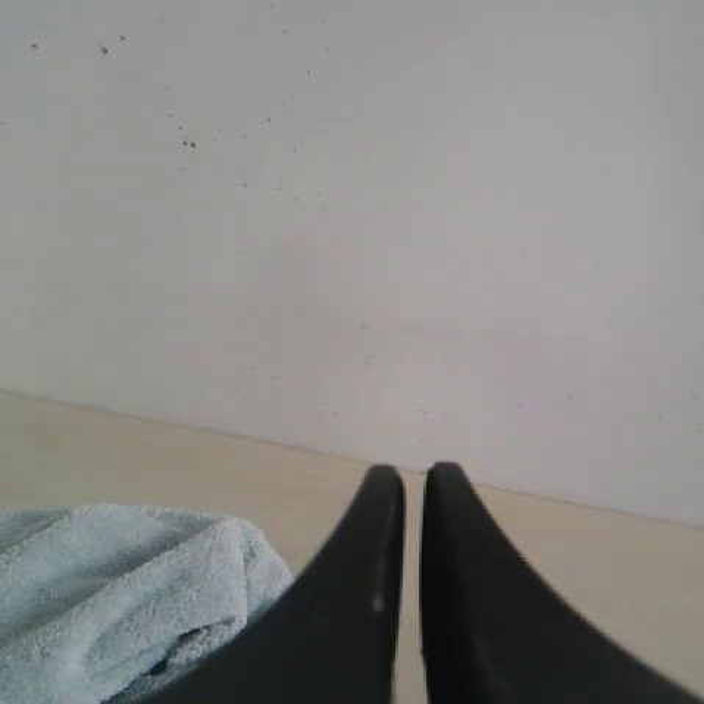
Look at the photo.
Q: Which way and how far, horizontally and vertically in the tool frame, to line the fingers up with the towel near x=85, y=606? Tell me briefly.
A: The gripper should go 16.2 cm left and 18.4 cm down.
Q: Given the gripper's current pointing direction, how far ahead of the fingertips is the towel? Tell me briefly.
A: Roughly 18.9 cm.
